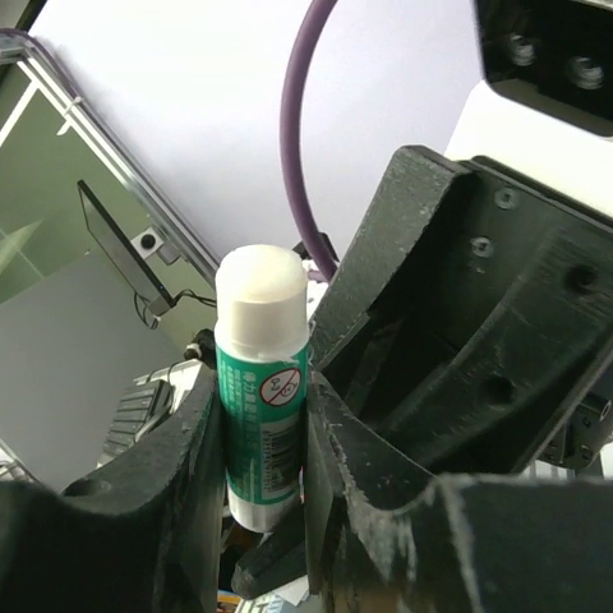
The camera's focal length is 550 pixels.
The glue stick — depth? -> Approx. 105 mm
Can you estimate how wide the glue stick actually is? -> Approx. 18 mm
